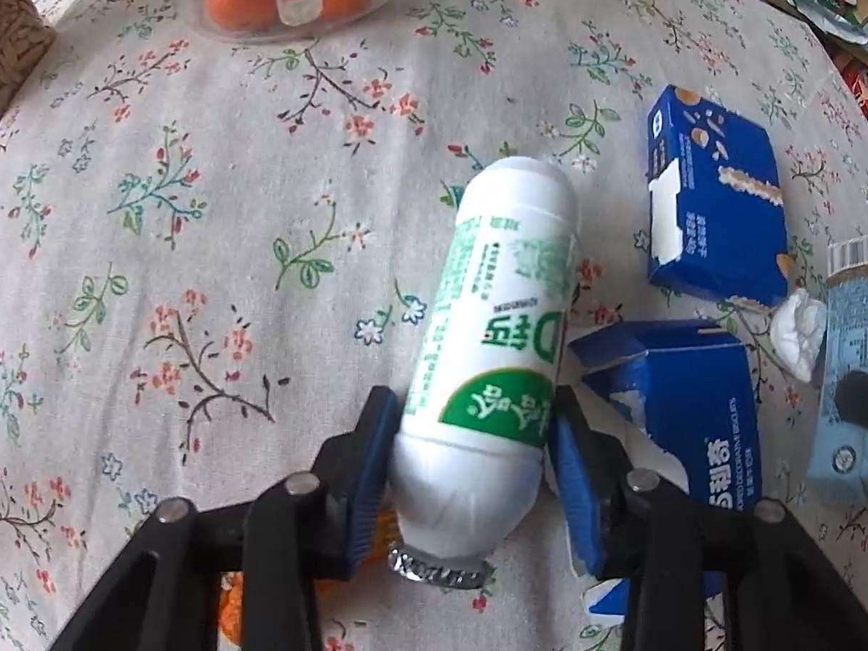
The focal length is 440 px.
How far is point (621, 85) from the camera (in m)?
0.192
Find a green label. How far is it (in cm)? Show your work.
Pixel: (504, 402)
Edges: (490, 433), (508, 368)
Apparent span = sqrt((508 - 490)**2 + (433 - 368)**2) = 67 px
True span ~ 1.5 cm
Distance = focal length * true span / apparent span = 440 * 1.5 / 67 = 9.9 cm
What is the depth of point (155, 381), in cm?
11.5
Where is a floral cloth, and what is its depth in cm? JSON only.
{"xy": [168, 282], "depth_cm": 12.6}
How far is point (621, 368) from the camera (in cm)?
13.3
